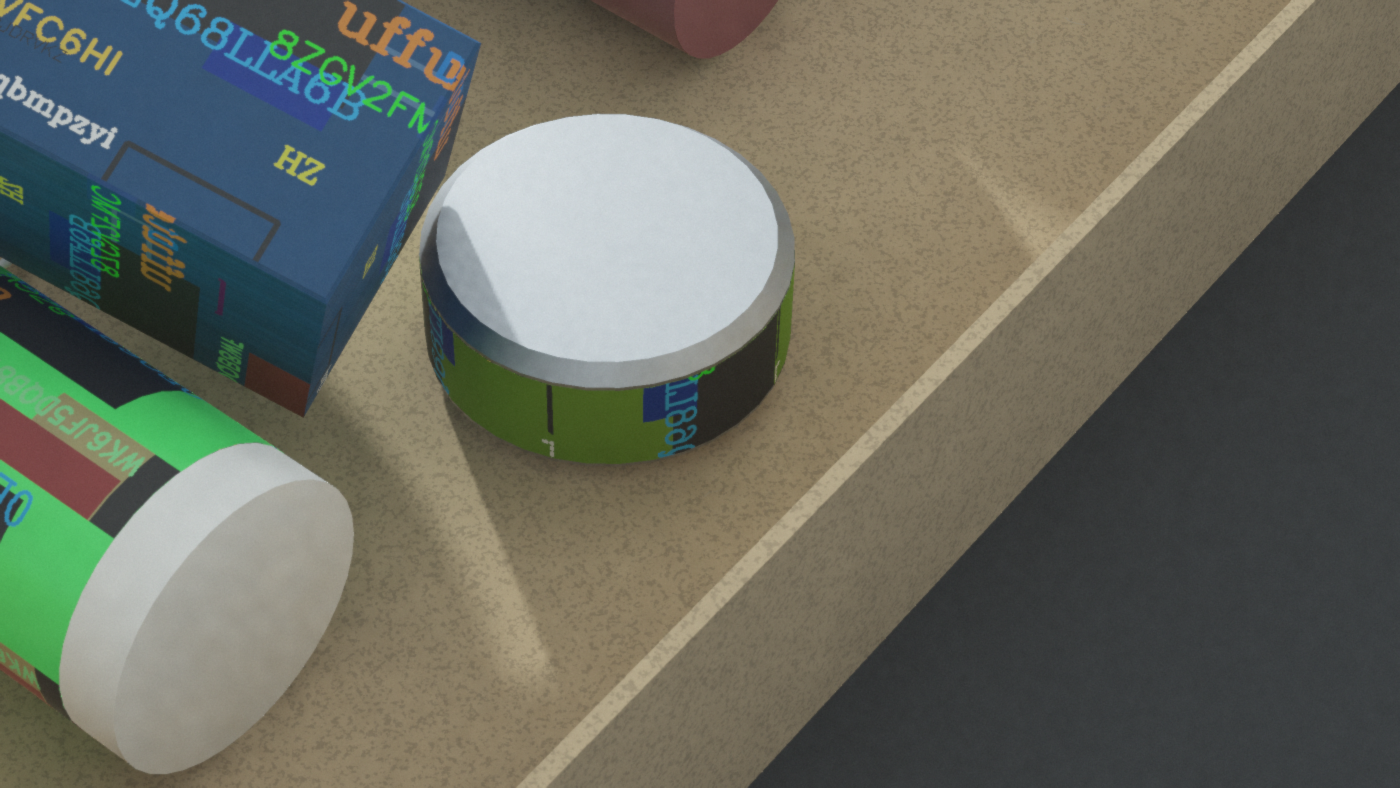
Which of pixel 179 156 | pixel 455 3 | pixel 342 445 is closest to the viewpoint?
pixel 179 156

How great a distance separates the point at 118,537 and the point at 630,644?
0.396 feet

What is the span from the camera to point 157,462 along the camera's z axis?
592mm

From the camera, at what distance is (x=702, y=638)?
1.862ft

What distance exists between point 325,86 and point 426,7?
171 millimetres

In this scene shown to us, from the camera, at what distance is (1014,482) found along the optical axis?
26.62 inches

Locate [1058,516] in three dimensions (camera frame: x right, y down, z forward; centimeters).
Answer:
(8.0, 2.7, 67.9)

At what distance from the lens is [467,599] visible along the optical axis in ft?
2.156

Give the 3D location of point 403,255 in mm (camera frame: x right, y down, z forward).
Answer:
(-71, -33, 723)

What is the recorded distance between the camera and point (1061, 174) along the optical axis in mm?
745

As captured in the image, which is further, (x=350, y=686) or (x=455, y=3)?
(x=455, y=3)

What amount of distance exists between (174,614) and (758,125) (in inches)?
9.15

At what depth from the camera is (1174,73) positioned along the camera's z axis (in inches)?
30.29

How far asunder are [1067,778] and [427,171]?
18.7cm

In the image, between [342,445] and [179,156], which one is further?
[342,445]

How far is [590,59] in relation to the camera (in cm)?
76.9

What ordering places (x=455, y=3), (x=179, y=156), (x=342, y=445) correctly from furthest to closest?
(x=455, y=3) > (x=342, y=445) > (x=179, y=156)

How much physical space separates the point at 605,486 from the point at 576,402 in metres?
0.026

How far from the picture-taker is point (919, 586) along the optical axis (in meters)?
0.658

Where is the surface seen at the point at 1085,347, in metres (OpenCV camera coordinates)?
(0.085, -0.010, 0.670)

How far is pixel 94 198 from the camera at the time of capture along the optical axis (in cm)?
60.6

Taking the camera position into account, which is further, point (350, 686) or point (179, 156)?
point (350, 686)

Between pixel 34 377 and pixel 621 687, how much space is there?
5.57 inches
